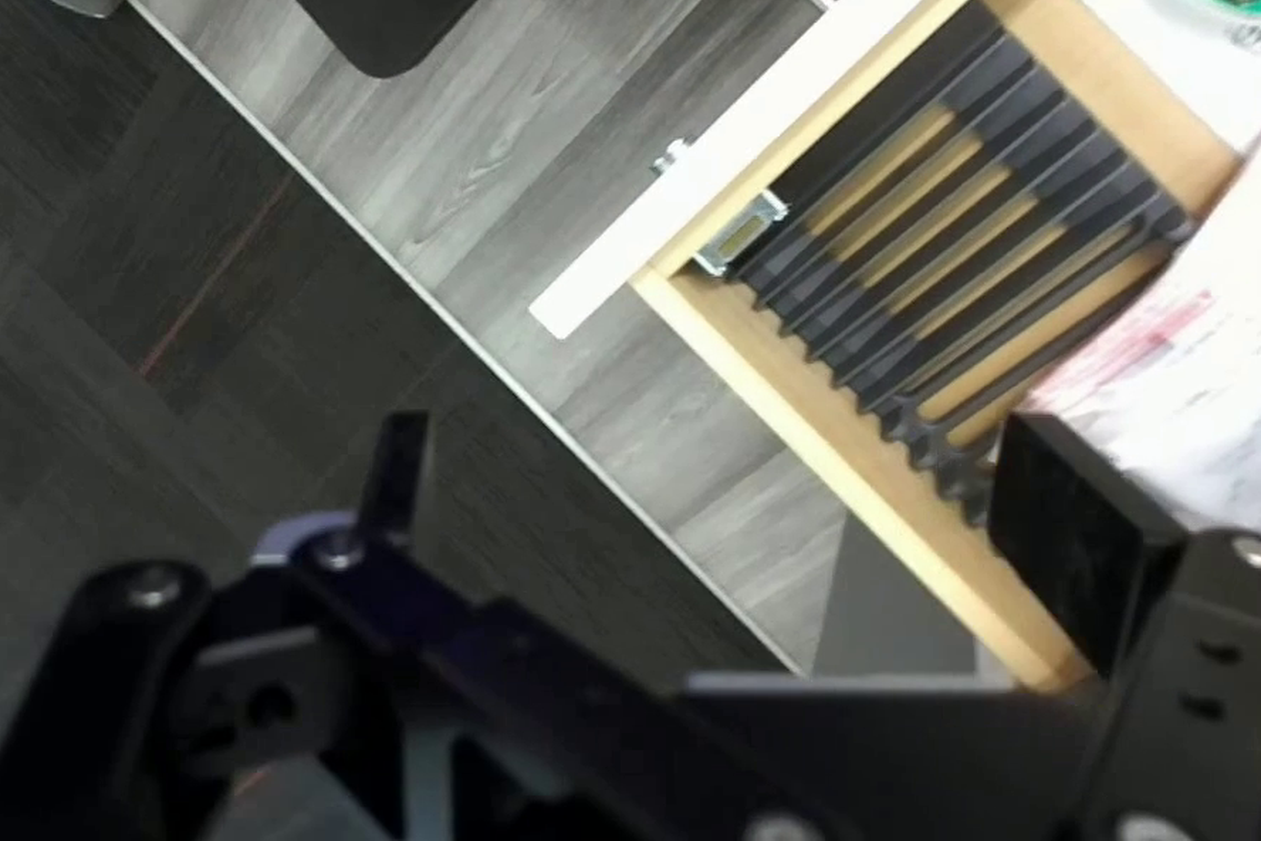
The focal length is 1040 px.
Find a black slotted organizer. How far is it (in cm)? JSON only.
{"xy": [977, 235], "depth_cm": 44.3}
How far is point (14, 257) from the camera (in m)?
1.54
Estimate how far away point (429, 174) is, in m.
1.25
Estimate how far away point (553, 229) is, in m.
1.23
